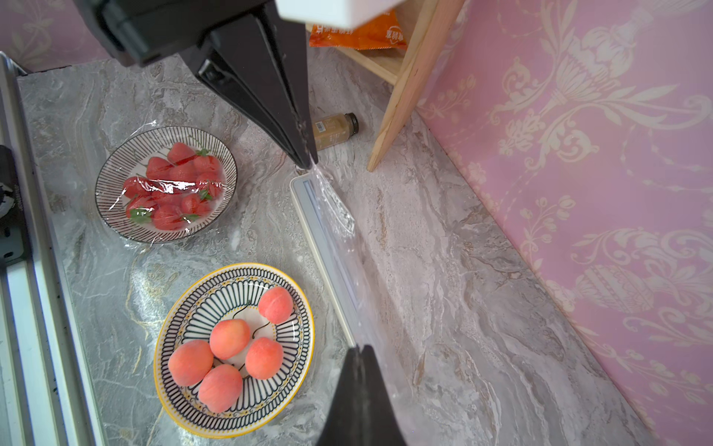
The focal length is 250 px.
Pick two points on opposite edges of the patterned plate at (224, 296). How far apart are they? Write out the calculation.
Physical span ≈ 20.6 cm
Edge pixels: (169, 312), (298, 389)
Apparent span = √((298 − 169)² + (389 − 312)²) = 150 px
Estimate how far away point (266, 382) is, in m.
0.361
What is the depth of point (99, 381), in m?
0.336
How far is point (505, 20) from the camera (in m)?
0.389
